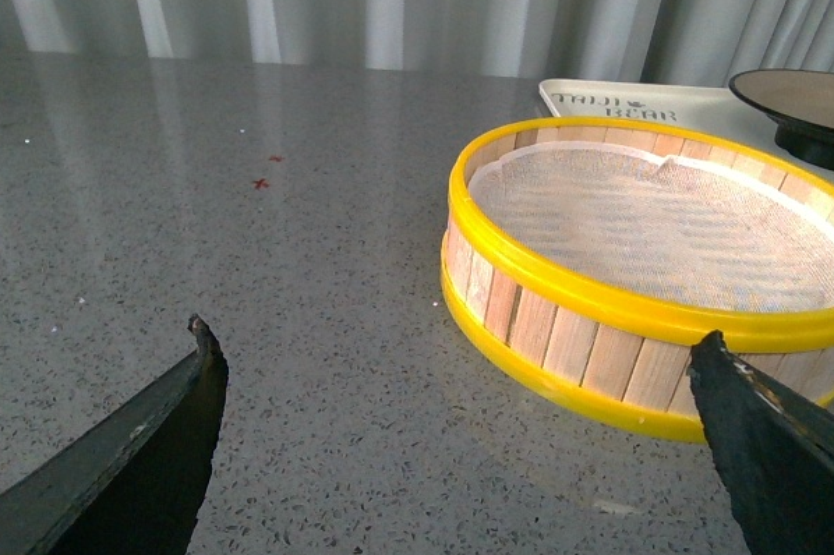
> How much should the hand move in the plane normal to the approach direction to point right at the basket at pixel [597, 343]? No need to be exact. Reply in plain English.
In the gripper's frame, pointing the fingers straight at the basket at pixel [597, 343] calls for a shift of 71 mm to the right and 80 mm down.
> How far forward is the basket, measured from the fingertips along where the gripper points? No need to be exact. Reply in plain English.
Counting only the direction the gripper points, the basket is ahead of the jaw tips by 100 mm.
